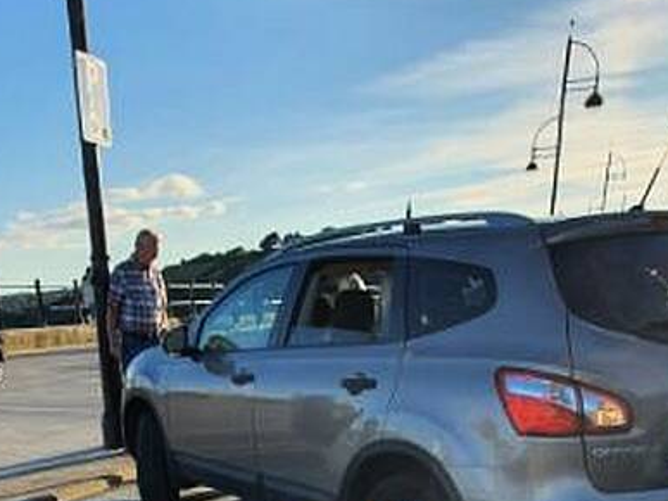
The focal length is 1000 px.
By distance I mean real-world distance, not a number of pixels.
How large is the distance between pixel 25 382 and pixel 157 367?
980 centimetres

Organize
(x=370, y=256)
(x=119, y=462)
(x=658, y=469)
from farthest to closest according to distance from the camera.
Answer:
(x=119, y=462) → (x=370, y=256) → (x=658, y=469)

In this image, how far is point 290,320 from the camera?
18.4 feet

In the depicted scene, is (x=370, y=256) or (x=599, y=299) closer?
(x=599, y=299)

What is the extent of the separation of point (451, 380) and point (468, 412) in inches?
6.8

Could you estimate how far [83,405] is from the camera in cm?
1264

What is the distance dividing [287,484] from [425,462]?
4.24ft

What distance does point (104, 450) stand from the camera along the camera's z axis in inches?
357

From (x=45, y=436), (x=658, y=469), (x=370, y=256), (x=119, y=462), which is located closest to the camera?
(x=658, y=469)

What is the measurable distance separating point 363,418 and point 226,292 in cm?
185

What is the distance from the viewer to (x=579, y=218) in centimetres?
444

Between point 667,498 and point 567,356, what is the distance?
68 cm

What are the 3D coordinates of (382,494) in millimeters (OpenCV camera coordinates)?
(225, 1143, 4651)

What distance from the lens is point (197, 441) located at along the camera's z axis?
6.32 metres

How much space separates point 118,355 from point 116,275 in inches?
29.4

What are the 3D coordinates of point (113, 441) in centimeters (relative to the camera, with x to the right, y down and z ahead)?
(-205, 177, 902)

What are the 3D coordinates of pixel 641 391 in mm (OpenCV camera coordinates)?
(1188, 554, 4022)

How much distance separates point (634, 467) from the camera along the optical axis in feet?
13.1

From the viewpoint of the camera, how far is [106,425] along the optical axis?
29.4 feet

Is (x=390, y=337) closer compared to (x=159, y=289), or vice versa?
(x=390, y=337)

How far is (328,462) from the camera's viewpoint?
501 cm

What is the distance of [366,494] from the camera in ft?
15.8
